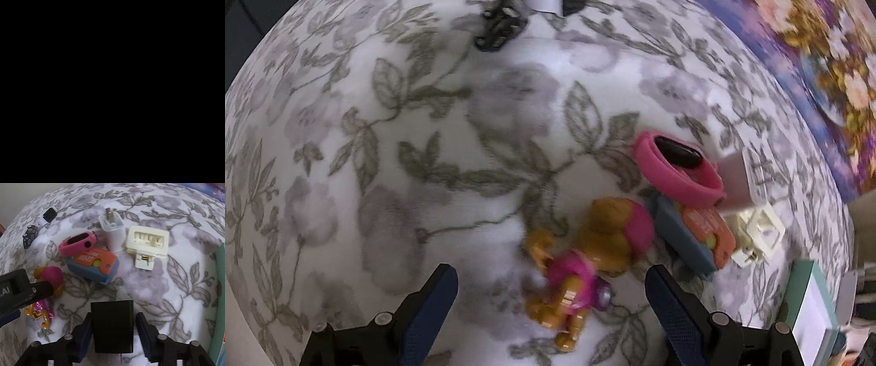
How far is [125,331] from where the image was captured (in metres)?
0.097

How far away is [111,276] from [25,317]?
165 mm

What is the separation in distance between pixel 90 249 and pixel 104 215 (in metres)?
0.049

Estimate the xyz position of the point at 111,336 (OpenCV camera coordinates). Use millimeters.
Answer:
(-1, 59, 98)

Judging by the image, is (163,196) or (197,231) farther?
(163,196)

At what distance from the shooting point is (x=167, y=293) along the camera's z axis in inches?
4.86

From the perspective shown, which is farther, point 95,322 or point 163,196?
point 163,196

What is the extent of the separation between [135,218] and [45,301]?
192 mm

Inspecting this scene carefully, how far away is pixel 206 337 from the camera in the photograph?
89mm

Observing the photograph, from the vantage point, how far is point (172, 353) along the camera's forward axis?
0.052m

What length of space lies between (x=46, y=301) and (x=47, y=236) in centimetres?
15.1

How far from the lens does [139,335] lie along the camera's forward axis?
0.310 feet

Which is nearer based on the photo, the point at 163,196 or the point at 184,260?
the point at 184,260

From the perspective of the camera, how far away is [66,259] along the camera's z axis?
14.8 centimetres

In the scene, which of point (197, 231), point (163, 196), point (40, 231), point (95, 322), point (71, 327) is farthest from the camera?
point (40, 231)

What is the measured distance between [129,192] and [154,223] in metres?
0.133

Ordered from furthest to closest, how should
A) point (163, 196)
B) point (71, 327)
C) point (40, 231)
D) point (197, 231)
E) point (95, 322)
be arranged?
point (40, 231)
point (163, 196)
point (197, 231)
point (71, 327)
point (95, 322)

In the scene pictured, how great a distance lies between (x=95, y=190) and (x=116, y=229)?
0.247 m

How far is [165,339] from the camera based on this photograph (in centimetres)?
6.7

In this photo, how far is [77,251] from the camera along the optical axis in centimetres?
13.8

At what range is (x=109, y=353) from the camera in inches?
3.82

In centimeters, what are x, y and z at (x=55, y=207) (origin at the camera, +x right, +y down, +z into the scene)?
(-17.5, -21.0, 27.8)

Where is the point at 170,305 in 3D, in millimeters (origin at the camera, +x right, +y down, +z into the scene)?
(67, 34, 117)
